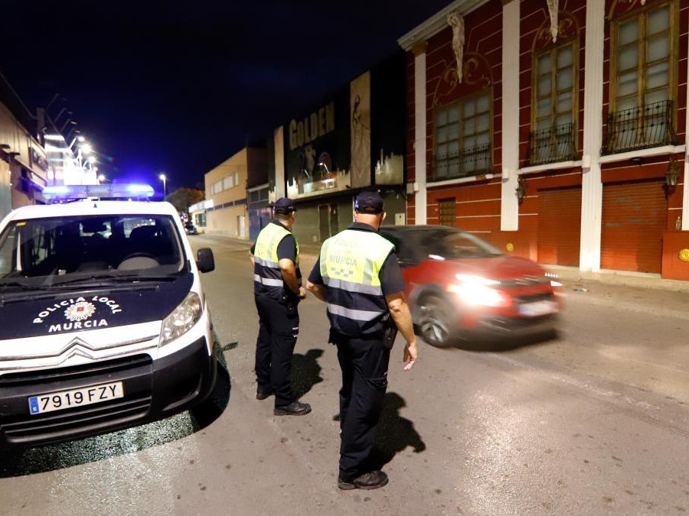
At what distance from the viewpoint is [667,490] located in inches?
102

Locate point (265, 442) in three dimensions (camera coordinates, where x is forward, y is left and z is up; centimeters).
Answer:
(317, 59, -137)

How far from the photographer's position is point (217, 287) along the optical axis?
11.0 metres

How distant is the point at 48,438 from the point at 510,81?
16.9 metres

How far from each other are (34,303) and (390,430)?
2783 millimetres

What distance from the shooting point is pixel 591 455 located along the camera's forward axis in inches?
117

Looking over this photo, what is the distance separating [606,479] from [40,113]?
31.3 metres

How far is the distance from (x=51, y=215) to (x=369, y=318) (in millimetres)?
3291

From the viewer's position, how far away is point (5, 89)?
56.8 ft

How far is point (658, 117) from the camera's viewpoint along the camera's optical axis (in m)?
11.8

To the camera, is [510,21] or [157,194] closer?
[157,194]

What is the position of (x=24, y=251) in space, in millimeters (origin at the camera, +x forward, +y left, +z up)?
(4359, 3327, 71)

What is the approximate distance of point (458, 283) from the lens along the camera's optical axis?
534 centimetres

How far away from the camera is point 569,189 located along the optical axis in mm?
14015

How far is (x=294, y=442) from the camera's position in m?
3.17

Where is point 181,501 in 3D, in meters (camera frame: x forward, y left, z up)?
(2.49, 0.96, -1.43)

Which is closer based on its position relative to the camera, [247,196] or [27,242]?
[27,242]

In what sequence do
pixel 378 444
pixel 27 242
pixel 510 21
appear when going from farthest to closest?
pixel 510 21
pixel 27 242
pixel 378 444

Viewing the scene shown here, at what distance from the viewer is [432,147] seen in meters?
19.3

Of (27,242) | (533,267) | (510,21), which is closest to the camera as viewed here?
(27,242)

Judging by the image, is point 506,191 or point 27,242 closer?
point 27,242

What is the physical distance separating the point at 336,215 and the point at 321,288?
77.1 feet

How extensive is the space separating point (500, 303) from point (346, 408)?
307 cm
